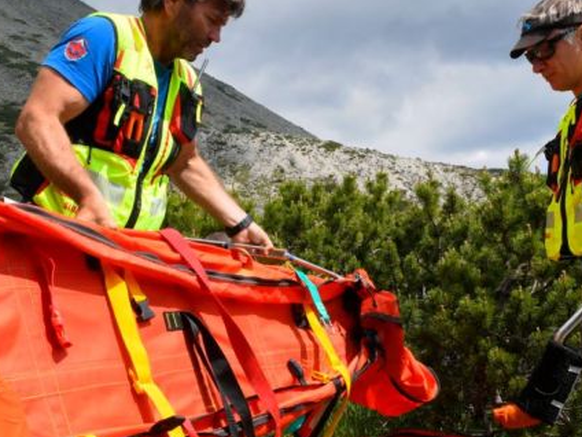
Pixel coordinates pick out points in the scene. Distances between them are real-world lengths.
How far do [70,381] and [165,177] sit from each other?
1531 mm

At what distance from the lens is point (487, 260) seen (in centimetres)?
520

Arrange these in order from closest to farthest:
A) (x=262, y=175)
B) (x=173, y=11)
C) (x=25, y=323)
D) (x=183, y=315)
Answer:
1. (x=25, y=323)
2. (x=183, y=315)
3. (x=173, y=11)
4. (x=262, y=175)

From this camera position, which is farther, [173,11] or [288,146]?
[288,146]

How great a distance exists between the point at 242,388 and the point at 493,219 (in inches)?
126

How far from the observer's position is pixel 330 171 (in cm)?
3835

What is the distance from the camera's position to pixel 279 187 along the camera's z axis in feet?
23.4

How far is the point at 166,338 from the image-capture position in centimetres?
255

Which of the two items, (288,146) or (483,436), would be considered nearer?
(483,436)

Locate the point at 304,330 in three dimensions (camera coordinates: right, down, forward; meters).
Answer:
(0.06, 0.50, 3.28)

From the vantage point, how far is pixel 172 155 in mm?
3426

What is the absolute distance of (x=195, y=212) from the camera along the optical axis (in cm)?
656

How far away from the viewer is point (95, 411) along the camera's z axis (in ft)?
7.30

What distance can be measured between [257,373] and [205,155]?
4028 cm

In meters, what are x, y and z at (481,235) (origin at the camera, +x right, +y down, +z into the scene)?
(1.41, 0.13, 5.44)

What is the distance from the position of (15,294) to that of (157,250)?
0.55m

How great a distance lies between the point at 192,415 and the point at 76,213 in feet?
3.16

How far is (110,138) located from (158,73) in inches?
16.9

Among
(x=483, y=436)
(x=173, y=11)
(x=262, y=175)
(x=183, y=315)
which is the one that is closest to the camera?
(x=183, y=315)

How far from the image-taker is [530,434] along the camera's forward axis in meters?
4.79

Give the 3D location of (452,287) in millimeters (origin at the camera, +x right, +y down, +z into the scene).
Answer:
(1138, 488, 5172)

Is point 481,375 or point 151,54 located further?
point 481,375

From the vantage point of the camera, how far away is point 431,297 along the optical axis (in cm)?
518
